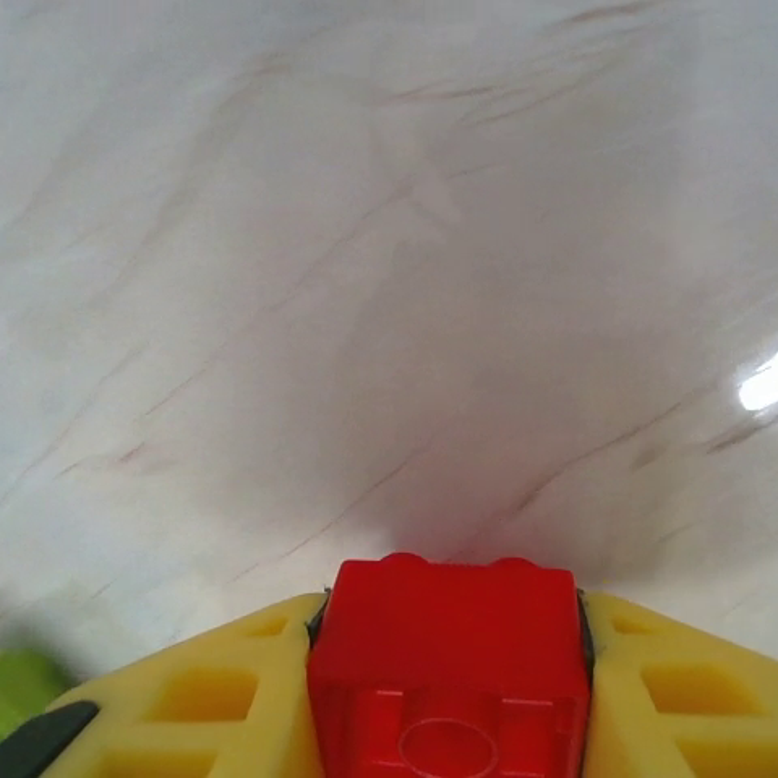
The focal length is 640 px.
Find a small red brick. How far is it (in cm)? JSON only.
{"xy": [448, 665], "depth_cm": 7.2}
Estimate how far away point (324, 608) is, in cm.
8.5
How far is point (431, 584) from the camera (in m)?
0.08
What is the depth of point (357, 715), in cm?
7.2
